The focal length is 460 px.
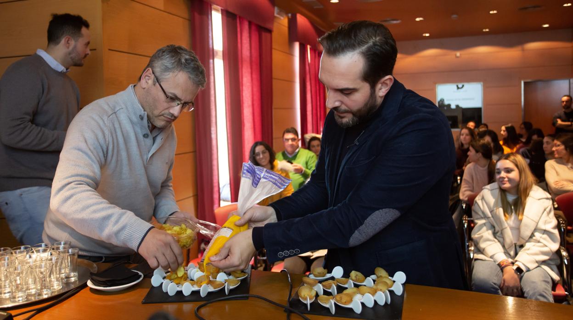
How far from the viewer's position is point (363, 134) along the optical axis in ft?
5.07

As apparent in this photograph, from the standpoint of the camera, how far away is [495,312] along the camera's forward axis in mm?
1196

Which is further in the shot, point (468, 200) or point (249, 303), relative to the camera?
point (468, 200)

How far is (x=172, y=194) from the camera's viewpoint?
6.87 feet

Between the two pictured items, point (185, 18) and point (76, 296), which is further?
point (185, 18)

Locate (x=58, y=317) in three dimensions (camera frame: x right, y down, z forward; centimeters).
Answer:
(-60, 42, 123)

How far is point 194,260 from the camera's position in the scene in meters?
3.43

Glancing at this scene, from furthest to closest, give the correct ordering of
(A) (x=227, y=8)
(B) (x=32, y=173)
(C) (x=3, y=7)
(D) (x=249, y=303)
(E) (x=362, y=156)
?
(A) (x=227, y=8) > (C) (x=3, y=7) > (B) (x=32, y=173) > (E) (x=362, y=156) > (D) (x=249, y=303)

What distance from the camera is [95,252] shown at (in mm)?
1733

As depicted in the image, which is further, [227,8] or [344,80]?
[227,8]

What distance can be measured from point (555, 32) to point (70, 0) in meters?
12.0

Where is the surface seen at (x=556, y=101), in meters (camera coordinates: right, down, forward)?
(7.02, -1.53, 12.09)

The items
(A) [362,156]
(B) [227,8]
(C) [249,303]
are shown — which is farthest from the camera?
(B) [227,8]

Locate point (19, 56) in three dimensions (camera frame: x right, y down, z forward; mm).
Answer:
(-1871, -729, 3256)

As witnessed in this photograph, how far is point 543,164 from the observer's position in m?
5.95

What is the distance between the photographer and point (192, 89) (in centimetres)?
178

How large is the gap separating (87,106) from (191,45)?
2.79 meters

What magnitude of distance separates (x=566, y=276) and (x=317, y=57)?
6.86m

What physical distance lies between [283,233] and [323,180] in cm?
45

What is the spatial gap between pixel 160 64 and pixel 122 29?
1919 millimetres

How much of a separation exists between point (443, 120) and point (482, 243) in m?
1.99

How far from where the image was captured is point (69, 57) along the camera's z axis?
9.03 feet

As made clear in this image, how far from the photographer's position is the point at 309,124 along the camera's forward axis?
851 centimetres
